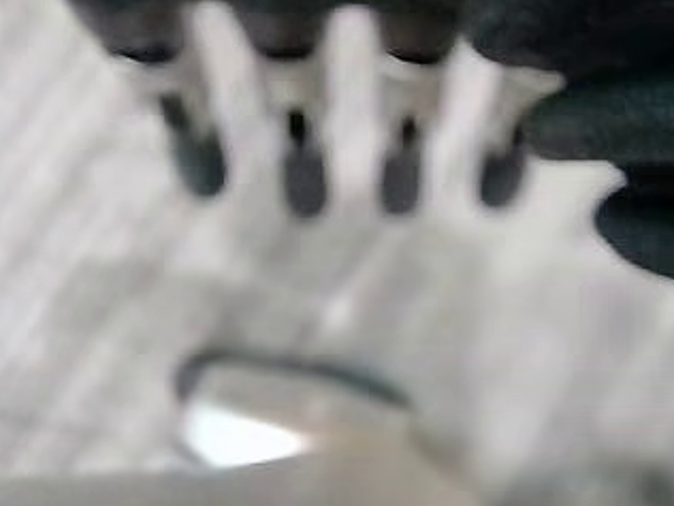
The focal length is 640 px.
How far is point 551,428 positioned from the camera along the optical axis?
1.644ft

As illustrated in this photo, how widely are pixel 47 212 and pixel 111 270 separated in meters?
0.064

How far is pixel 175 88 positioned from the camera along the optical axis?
134 mm

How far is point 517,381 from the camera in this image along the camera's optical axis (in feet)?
1.654

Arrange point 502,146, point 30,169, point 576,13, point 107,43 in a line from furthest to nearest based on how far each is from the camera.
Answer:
point 30,169, point 502,146, point 107,43, point 576,13

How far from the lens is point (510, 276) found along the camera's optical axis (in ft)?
1.700

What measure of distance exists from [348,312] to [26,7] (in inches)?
13.24

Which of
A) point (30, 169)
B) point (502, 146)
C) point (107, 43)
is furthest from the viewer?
point (30, 169)

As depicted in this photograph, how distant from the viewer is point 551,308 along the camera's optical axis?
518 mm

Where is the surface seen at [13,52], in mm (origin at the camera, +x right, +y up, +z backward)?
(-244, 148, -508)

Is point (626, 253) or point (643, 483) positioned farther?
point (643, 483)

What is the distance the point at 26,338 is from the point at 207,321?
0.440 ft

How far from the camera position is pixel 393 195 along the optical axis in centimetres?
21.8

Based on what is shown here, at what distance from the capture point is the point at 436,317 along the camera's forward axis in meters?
0.505

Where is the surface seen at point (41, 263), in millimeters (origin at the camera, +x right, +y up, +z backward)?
(-221, -9, -482)

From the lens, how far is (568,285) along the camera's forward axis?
1.715 feet

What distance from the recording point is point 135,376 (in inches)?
18.65

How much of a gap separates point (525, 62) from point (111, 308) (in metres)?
0.451

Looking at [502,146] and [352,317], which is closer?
[502,146]

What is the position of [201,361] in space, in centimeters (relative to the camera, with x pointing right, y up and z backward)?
(-10.2, -8.3, -48.0)

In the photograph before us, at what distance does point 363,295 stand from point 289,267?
0.062 m

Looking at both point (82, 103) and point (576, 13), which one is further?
point (82, 103)
